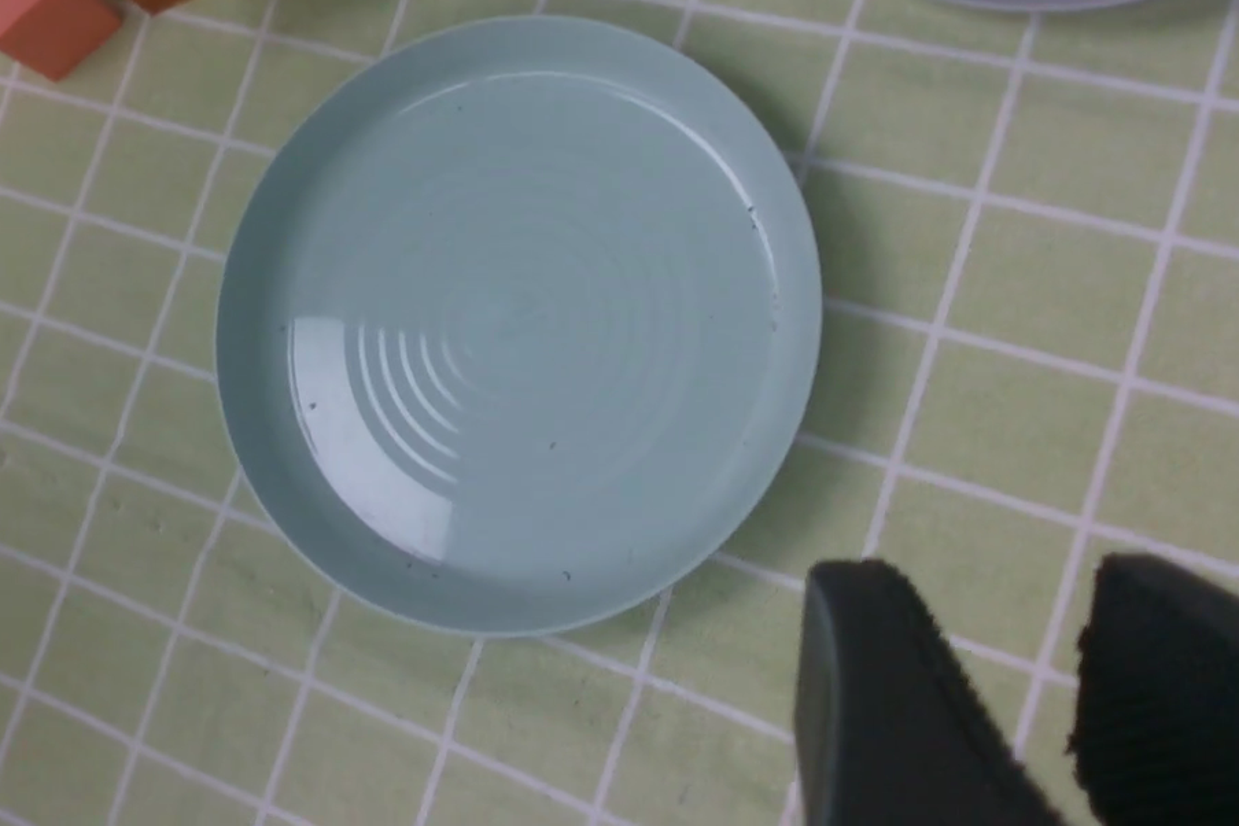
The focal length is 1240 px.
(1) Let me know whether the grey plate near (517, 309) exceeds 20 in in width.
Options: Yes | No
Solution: No
